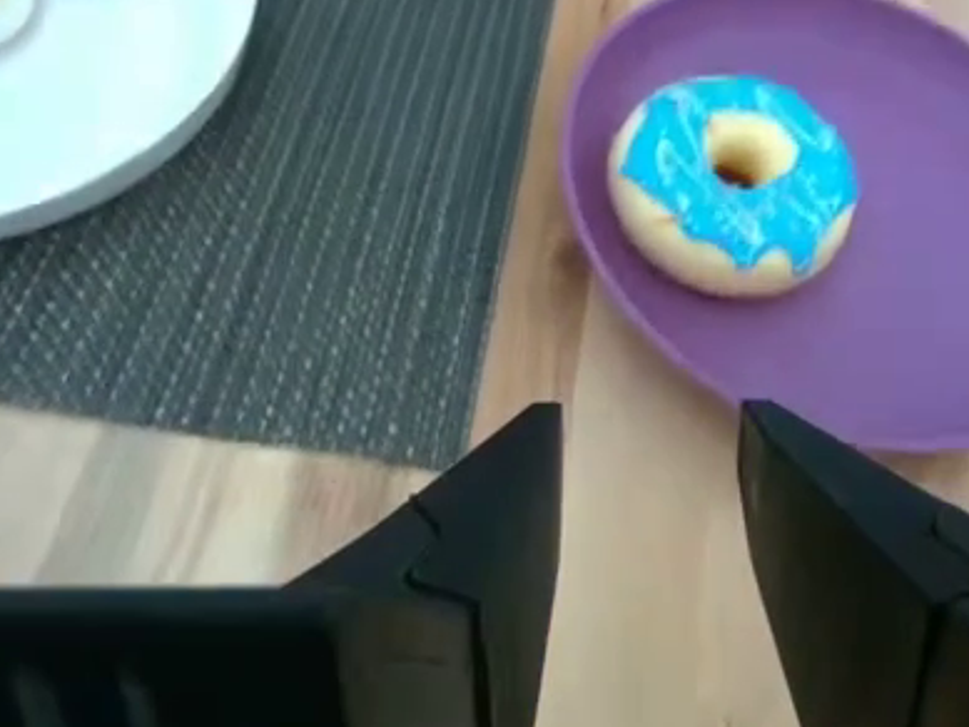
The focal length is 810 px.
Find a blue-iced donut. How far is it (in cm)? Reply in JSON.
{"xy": [736, 190], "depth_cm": 25.6}
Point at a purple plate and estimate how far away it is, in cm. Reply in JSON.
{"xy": [930, 344], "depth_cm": 26.9}
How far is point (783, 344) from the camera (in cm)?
26.1
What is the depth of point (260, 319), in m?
0.25
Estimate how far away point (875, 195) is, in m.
0.30
